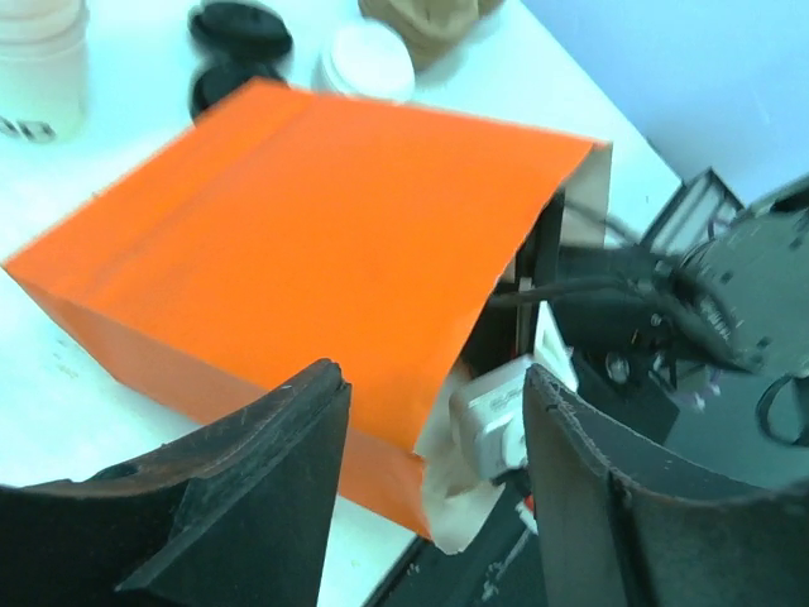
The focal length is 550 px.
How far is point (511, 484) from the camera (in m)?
0.240
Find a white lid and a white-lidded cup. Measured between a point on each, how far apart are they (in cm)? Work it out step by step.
White lid: pixel (372, 68), depth ≈ 50.0 cm
White-lidded cup: pixel (22, 76), depth ≈ 32.7 cm
Gap across the image ≈ 20.4 cm
Depth gap = 50.0 − 32.7 = 17.3 cm
Straight-line distance = √(gap across the image² + depth gap²) = √(20.4² + 17.3²) = 26.7 cm
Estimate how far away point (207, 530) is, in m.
0.069
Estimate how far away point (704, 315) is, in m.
0.199
